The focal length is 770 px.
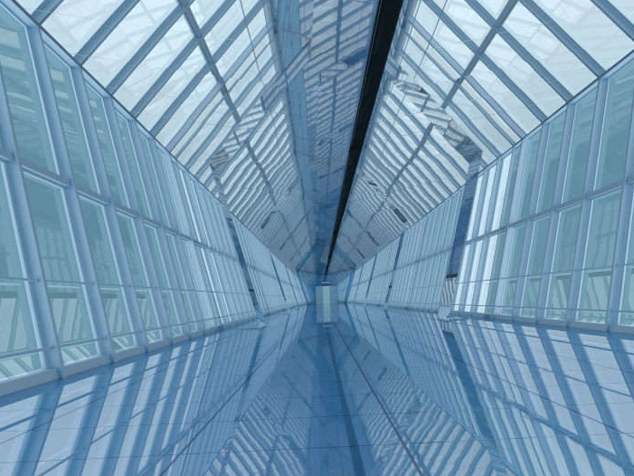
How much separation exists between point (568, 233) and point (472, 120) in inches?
675

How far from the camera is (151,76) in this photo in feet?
40.9

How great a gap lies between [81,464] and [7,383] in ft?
11.8

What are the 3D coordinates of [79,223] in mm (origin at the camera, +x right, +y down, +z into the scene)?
(-3095, -206, 10317)

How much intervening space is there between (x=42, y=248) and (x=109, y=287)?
308 cm

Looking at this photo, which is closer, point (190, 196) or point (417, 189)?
point (190, 196)

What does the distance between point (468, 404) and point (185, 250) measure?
27.9 m

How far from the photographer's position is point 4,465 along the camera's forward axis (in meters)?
3.76

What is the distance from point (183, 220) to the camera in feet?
66.8

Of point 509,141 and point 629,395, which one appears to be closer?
point 629,395

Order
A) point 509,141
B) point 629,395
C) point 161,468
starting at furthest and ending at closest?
1. point 509,141
2. point 629,395
3. point 161,468

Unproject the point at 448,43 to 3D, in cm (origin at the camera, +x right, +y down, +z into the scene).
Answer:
(172, -248, 970)

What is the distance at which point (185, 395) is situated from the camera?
6.22 meters

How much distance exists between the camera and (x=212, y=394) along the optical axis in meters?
6.20

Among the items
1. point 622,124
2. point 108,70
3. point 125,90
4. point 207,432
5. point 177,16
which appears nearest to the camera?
point 207,432

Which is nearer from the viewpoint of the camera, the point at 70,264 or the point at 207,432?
the point at 207,432

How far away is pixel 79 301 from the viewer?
81.5ft

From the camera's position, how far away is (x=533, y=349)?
9.17 m

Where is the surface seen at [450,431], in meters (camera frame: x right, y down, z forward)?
(0.65, 0.90, 4.10)

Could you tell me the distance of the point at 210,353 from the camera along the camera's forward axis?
1116 centimetres

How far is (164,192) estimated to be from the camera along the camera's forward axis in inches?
725

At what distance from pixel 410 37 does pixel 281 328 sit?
11455 mm

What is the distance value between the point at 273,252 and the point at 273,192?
33687 mm
